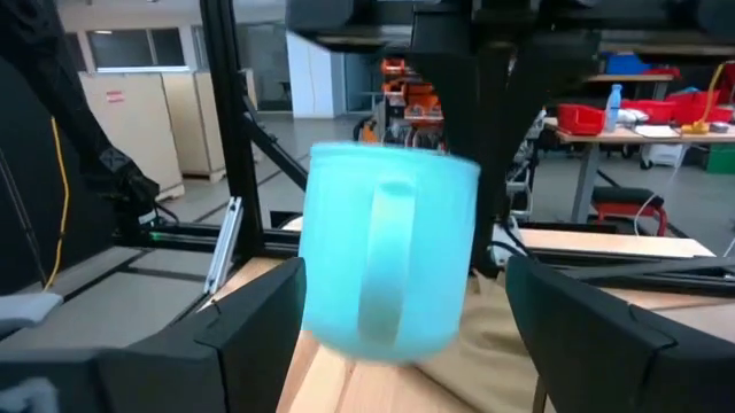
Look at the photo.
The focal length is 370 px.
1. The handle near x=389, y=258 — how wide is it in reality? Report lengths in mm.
Approximately 16 mm.
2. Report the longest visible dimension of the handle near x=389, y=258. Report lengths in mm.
Approximately 67 mm.
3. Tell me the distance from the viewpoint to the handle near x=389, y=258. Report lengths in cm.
Approximately 14.5 cm.
